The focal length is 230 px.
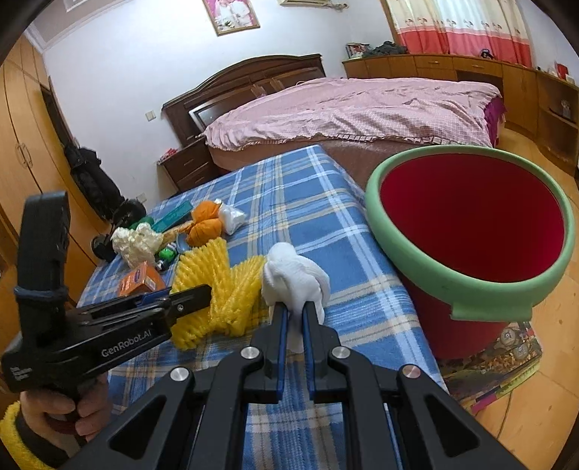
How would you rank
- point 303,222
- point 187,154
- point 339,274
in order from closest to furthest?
point 339,274 → point 303,222 → point 187,154

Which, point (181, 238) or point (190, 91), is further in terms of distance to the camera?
point (190, 91)

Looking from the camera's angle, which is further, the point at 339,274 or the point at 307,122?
the point at 307,122

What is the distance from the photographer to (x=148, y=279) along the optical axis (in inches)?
8.52

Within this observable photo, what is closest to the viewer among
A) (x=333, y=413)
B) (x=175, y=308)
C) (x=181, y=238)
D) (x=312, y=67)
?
(x=333, y=413)

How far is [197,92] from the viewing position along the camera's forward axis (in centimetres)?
182.0

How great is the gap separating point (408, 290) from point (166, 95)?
95.39 inches

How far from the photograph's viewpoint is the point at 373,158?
68.4cm

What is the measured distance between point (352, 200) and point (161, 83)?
2.34m

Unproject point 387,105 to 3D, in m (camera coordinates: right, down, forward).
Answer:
(0.416, -0.562, 0.814)

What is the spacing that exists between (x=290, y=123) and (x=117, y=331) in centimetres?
113.4

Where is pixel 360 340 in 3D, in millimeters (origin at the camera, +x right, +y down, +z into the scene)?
(47, 69, 135)

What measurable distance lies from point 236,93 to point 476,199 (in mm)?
2396

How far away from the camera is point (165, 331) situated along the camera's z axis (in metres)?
0.11

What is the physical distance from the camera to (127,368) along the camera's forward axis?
17.0cm

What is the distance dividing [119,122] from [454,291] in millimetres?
2427

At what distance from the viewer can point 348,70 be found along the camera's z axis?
2753 millimetres

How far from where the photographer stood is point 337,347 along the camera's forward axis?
0.08 metres

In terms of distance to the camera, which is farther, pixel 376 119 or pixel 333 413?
pixel 376 119

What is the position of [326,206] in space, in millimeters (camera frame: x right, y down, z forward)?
(43, -34, 265)

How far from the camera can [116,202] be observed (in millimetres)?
1389

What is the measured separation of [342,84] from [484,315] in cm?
241.4

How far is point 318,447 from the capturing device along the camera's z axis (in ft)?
0.29
